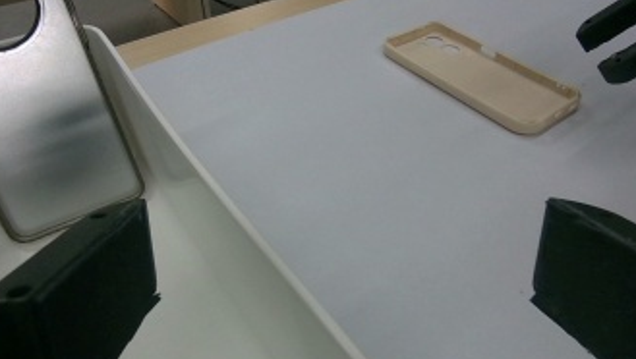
Operator: Camera-to-pixel column 499, row 132 range? Reply in plain English.
Robot: Roughly 32.8cm.
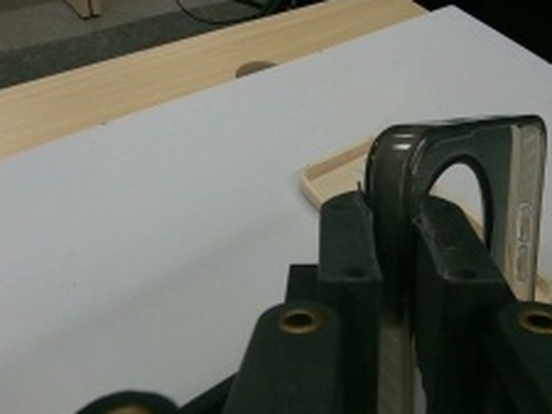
Operator: Camera-to-pixel column 106, row 172 range? Reply in plain English.
Robot: Roughly 35.4cm.
